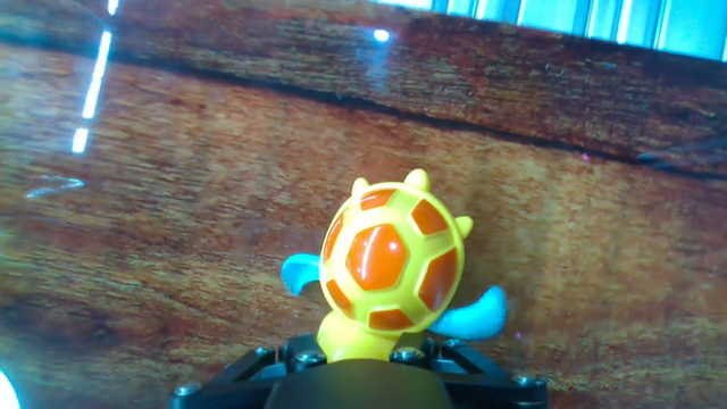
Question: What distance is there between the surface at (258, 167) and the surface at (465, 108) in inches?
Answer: 4.8 in.

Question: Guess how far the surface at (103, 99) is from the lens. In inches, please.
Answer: 11.7 in.

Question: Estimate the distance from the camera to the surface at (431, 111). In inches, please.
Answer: 11.4 in.

